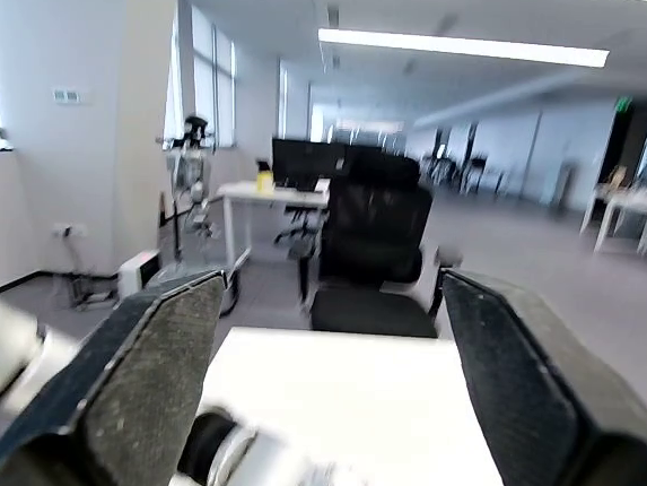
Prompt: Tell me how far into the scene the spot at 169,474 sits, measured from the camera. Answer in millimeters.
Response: 70

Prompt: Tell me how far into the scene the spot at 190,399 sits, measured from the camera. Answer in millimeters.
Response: 78

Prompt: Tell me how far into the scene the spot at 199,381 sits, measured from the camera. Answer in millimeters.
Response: 84

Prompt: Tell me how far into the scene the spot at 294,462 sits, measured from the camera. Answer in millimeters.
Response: 253

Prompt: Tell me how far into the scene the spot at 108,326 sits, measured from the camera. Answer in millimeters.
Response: 65

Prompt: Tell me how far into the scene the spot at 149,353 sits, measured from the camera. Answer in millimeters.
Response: 63

